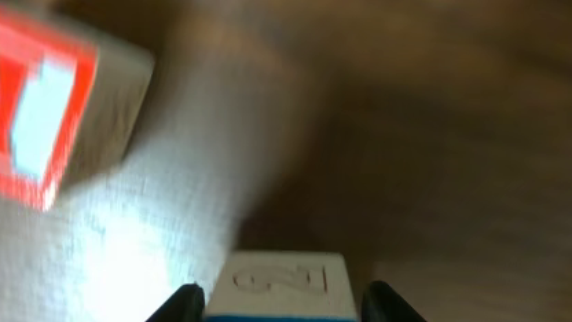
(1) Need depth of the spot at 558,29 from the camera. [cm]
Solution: 10.0 cm
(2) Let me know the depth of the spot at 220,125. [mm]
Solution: 106 mm
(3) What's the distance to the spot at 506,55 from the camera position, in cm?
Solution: 10.2 cm
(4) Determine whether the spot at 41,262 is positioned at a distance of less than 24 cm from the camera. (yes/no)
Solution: yes
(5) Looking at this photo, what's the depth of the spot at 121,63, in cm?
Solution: 8.5 cm
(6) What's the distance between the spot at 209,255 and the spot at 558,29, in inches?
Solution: 3.8 in
